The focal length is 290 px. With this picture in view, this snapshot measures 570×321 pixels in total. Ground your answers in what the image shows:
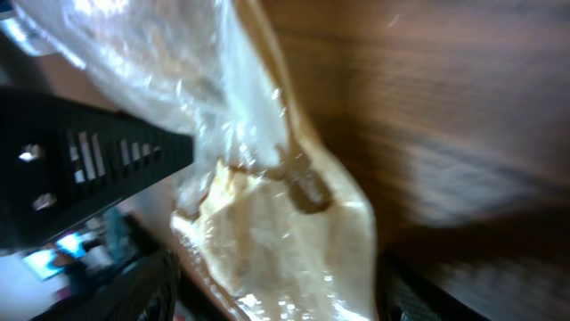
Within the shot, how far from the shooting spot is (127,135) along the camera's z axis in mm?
123

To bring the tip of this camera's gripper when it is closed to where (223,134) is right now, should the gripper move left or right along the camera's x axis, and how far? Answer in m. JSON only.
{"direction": "left", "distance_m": 0.023}

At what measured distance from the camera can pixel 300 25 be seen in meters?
0.073

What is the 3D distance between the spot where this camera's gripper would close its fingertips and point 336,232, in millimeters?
21

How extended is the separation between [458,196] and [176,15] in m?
0.107

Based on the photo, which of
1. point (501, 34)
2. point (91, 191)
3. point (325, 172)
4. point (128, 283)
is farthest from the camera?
point (91, 191)

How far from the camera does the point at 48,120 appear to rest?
98mm

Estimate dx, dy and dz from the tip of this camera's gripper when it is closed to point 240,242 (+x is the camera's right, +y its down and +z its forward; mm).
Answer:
(-19, 4, 42)

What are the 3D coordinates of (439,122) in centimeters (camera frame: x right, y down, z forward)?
(3.4, -0.8, 6.1)

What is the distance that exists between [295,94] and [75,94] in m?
0.317

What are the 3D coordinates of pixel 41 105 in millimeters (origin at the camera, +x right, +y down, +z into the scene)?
(-80, -18, 95)

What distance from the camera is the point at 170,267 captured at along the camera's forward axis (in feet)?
0.284

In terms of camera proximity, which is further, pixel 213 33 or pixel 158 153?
pixel 158 153

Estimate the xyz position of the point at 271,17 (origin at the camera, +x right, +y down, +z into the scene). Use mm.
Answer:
(-3, -39, 79)

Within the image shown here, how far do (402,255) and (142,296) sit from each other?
73 millimetres

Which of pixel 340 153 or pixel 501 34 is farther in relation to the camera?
pixel 340 153

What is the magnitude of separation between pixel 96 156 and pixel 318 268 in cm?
9.8

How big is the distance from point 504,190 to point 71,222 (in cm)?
13.9

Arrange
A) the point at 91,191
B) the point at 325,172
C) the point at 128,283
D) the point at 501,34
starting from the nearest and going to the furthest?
the point at 501,34 → the point at 128,283 → the point at 325,172 → the point at 91,191

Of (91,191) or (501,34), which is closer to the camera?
(501,34)

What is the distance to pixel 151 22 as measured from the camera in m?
0.118

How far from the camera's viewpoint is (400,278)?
74mm

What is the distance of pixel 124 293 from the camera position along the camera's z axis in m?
0.064

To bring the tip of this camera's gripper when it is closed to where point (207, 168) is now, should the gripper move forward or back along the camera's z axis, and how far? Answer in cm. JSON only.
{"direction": "forward", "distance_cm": 4.1}

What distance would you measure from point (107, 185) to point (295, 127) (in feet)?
0.282

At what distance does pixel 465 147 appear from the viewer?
6.0cm

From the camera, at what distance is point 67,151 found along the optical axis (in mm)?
105
